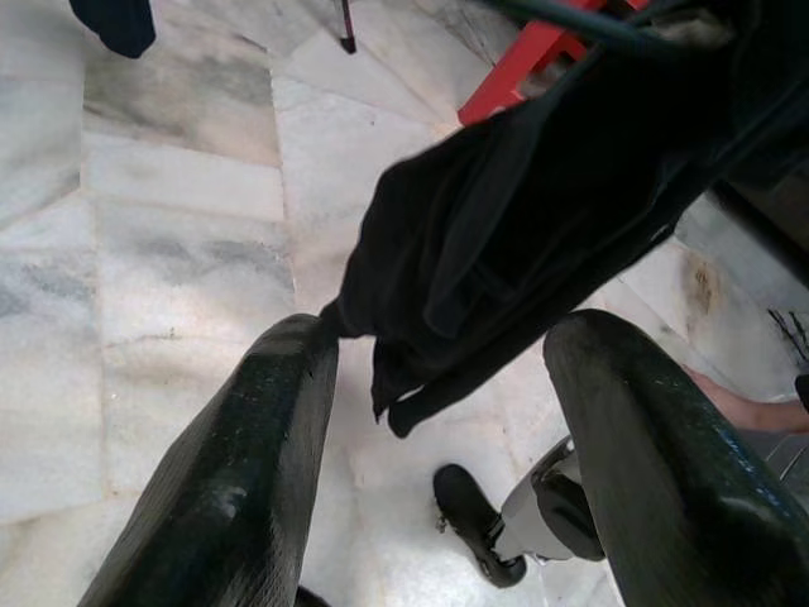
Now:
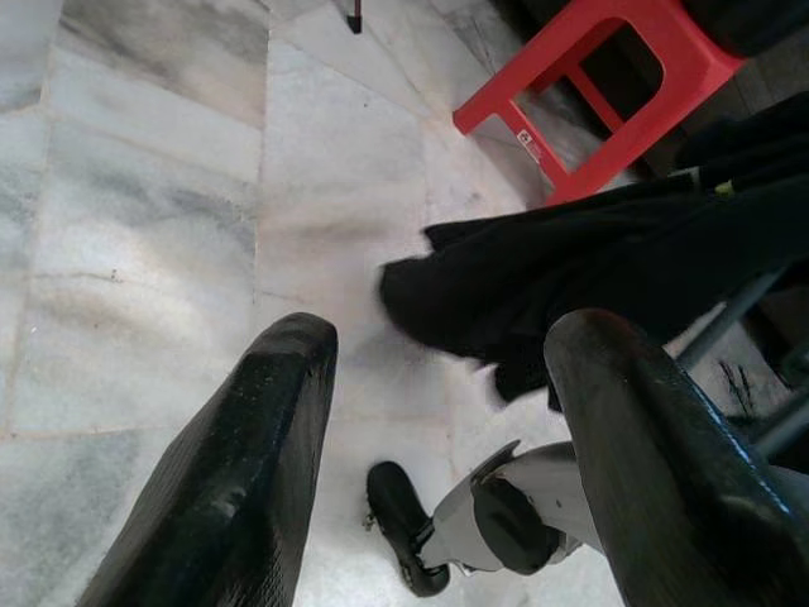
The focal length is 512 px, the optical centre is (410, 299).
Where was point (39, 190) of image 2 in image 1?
[95, 267]
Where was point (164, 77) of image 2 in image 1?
[183, 137]
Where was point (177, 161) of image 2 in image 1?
[209, 214]
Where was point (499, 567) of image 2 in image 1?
[570, 555]
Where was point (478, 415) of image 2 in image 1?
[530, 406]
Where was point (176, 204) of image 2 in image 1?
[215, 255]
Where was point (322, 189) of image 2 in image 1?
[346, 213]
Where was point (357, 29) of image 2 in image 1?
[351, 49]
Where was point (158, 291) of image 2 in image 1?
[214, 340]
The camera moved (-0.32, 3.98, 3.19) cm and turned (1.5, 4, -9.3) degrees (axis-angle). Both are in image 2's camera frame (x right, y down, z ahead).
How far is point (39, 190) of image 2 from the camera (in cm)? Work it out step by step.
Same point in image 1: (95, 267)
Lens distortion: small
Without the rotation = (95, 267) rotated by (-1.5, -4, 9.3) degrees = (53, 224)
Shift in y = 224 − 190 = 34 px
Pixels from centre = 224 − 299 = -75 px
Depth = (focal length × move down − pixels from centre × move ahead) / shift = (512 × 3.98 − (-75) × 3.19) / 34 = (2037.76 − (-239.25)) / 34 = 2277.01 / 34 = 67.0 cm
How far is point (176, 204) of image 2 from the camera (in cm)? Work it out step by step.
Same point in image 1: (215, 255)
Lens distortion: small
Without the rotation = (215, 255) rotated by (-1.5, -4, 9.3) degrees = (183, 233)
Shift in y = 233 − 204 = 29 px
Pixels from centre = 233 − 299 = -66 px
Depth = (focal length × move down − pixels from centre × move ahead) / shift = (512 × 3.98 − (-66) × 3.19) / 29 = (2037.76 − (-210.54)) / 29 = 2248.3 / 29 = 77.5 cm
